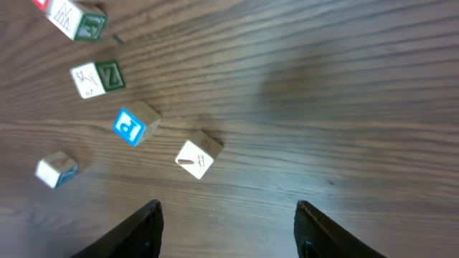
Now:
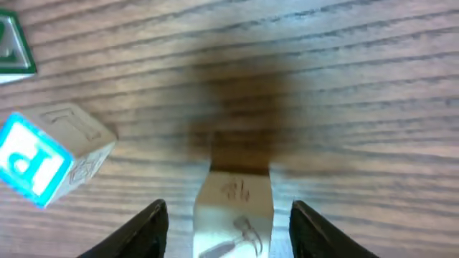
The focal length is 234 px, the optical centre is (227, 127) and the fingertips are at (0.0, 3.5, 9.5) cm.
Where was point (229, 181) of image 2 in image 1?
[205, 138]
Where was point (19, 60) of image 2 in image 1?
[119, 82]
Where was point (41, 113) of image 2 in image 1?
[131, 107]
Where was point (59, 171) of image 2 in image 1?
[139, 131]
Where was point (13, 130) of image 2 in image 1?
[122, 114]
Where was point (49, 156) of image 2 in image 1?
[135, 125]
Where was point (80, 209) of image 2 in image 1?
[146, 152]
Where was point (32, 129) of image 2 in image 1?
[129, 114]
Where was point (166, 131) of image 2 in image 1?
[184, 113]
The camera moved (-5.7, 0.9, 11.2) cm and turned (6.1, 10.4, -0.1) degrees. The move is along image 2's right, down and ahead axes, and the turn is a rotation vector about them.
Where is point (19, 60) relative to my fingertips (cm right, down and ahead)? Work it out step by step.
In image 1: (119, 82)
Lens distortion: small
Corrected for the turn = (119, 82) rotated by (-6.1, -10.4, 0.1) degrees = (64, 104)
Parallax in x = 64 - 19 = 45 px
Pixels from centre = 64 - 227 = -163 px
Depth = (focal length * move right - pixels from centre * move ahead) / parallax = (234 * (-5.7) - (-163) * 11.2) / 45 = (-1333.8 - (-1825.6)) / 45 = 491.8 / 45 = 10.9 cm
Right of the camera = (x - centre x) * depth / focal length = (19 - 227) * 10.9 / 234 = -9.7 cm
Down from the camera = (y - centre y) * depth / focal length = (60 - 127) * 10.9 / 234 = -3.1 cm
Offset = (right, down, depth) - fingertips = (-9.7, -3.1, 10.9) - (0.0, 3.5, 9.5) = (-9.7, -6.6, 1.4) cm
Would closing now pinch that exact spot? no
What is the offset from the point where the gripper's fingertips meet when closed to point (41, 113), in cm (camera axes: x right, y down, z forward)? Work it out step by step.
In image 1: (131, 107)
Lens distortion: small, but the point shifts too little to triangulate reliably
Estimated depth ≈ 9.5 cm
Right of the camera ≈ -7.7 cm
Down from the camera ≈ -0.6 cm
Offset = (right, down, depth) - fingertips = (-7.7, -0.6, 9.5) - (0.0, 3.5, 9.5) = (-7.7, -4.1, 0.0) cm
Would closing now pinch that exact spot? no
